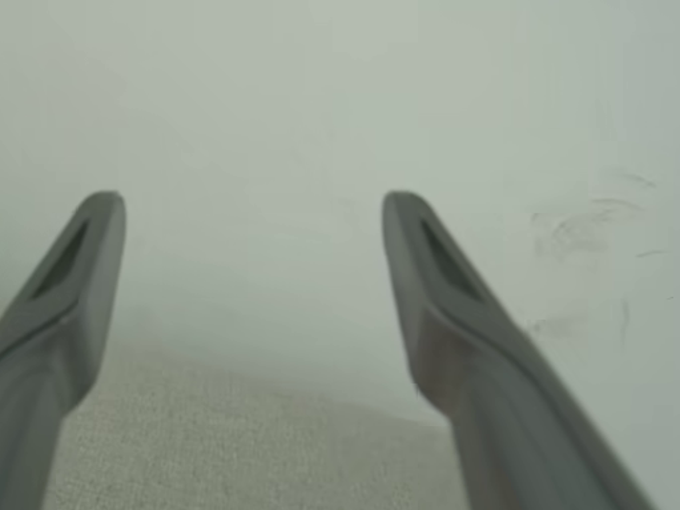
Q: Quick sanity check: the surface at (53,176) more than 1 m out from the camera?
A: No.
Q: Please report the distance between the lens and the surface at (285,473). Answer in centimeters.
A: Approx. 35.7 cm.
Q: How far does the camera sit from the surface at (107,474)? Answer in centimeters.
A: Approx. 30.4 cm.
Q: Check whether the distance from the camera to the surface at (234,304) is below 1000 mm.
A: Yes.
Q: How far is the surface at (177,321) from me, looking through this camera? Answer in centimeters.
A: Approx. 58.0 cm.
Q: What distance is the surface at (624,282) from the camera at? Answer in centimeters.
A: Approx. 59.2 cm.
